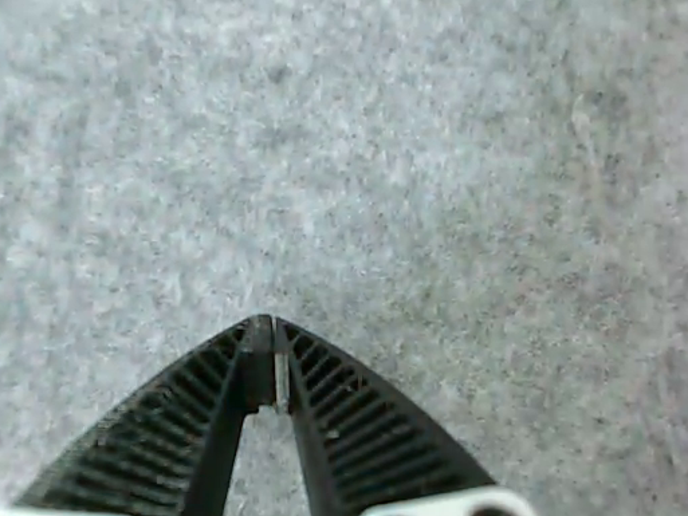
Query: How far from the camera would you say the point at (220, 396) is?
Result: 10.3 centimetres
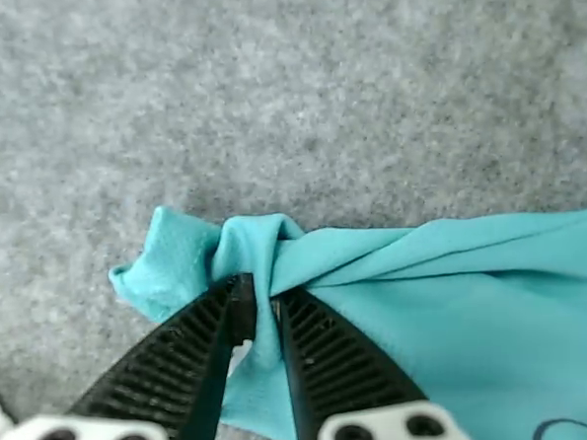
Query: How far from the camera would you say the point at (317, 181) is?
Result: 12.3 centimetres
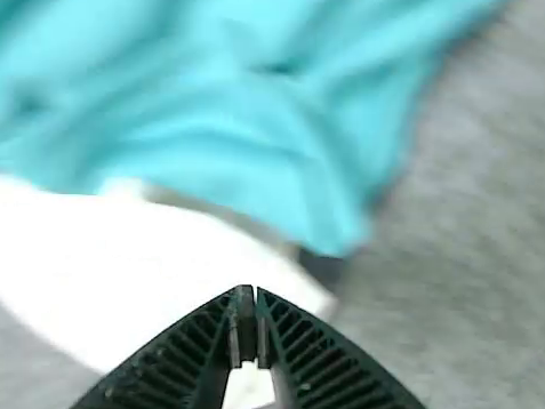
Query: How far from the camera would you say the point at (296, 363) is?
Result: 9.8 centimetres
